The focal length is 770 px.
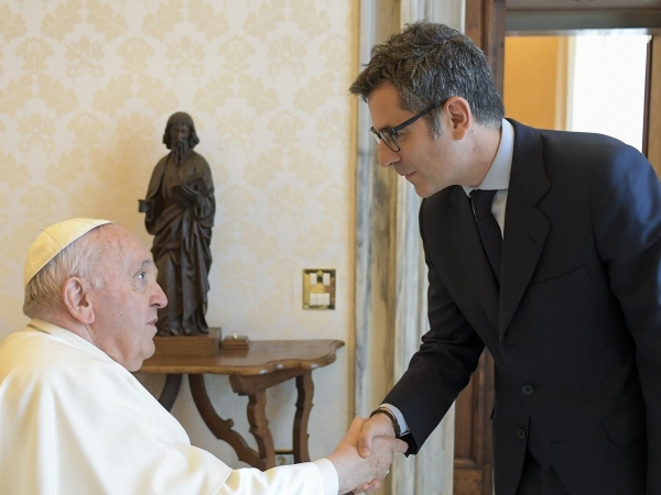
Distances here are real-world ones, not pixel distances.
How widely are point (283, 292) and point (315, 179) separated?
0.55 metres

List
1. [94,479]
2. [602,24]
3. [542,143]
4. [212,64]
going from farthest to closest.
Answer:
1. [602,24]
2. [212,64]
3. [542,143]
4. [94,479]

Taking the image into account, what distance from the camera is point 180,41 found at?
351 centimetres

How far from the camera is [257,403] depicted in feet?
10.6

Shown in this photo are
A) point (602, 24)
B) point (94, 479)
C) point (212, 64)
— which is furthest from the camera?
point (602, 24)

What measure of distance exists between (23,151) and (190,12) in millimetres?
996

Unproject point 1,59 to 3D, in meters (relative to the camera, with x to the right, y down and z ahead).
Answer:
(-1.50, -0.86, 3.50)

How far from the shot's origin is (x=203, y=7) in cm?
350

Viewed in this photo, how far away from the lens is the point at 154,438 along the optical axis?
163cm

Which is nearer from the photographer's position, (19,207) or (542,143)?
(542,143)

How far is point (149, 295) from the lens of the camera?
185cm

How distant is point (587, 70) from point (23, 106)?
17.4ft

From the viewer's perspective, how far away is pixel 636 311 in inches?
63.7

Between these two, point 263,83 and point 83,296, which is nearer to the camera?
point 83,296

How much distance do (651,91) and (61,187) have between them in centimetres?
349

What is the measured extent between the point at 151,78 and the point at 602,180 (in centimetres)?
240

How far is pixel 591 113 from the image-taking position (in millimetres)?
7048

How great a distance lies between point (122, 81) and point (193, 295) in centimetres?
105

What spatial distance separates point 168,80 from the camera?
3520mm

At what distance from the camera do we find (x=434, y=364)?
7.31 feet

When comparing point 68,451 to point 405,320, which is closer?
point 68,451

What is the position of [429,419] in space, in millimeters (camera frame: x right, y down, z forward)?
(278, 487, 2196)

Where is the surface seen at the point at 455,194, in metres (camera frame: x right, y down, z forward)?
(0.33, -0.14, 2.04)
